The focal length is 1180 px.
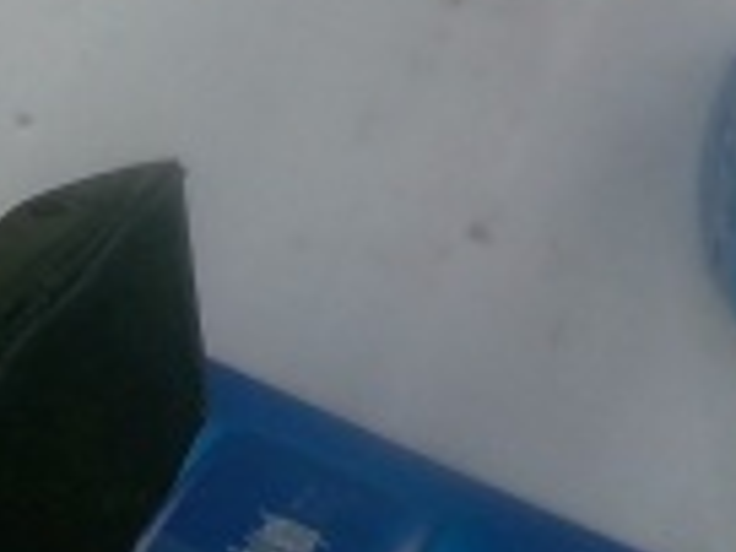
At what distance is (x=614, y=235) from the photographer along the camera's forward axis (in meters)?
0.373

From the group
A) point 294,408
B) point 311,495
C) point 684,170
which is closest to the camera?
point 311,495

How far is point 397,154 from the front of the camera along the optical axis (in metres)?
0.385

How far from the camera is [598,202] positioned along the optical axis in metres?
0.373

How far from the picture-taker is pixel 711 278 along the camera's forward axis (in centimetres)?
36.9

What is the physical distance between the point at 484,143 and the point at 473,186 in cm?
1.5

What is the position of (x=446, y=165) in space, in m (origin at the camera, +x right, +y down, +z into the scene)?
(0.026, -0.036, 0.382)

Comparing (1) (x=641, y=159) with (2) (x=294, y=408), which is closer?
(1) (x=641, y=159)

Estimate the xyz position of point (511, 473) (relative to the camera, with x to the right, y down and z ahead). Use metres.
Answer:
(0.048, 0.064, 0.392)

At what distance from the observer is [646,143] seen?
367mm

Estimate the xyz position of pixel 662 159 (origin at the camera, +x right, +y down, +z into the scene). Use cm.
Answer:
(9.4, -3.7, 36.6)

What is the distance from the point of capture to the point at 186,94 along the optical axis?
0.399 meters

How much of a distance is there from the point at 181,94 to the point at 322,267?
0.073 metres

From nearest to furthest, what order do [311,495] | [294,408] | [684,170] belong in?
[311,495], [684,170], [294,408]

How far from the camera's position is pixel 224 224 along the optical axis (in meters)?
0.402

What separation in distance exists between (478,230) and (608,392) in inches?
2.66

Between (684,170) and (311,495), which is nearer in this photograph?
(311,495)

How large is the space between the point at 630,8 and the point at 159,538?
20.6cm

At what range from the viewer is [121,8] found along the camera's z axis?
1.311ft

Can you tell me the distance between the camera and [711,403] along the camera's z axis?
374mm

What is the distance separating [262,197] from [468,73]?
0.079 metres

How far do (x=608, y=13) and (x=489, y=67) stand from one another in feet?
0.138
